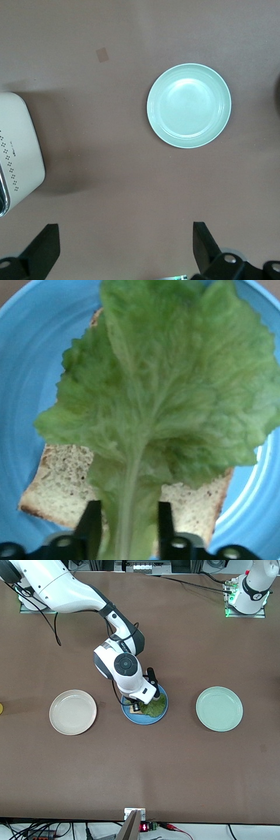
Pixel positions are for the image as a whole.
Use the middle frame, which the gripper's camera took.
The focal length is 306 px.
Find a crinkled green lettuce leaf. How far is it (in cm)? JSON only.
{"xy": [165, 393], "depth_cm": 13.2}
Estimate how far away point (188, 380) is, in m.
0.13
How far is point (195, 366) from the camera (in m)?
0.13
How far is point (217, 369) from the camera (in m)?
0.14
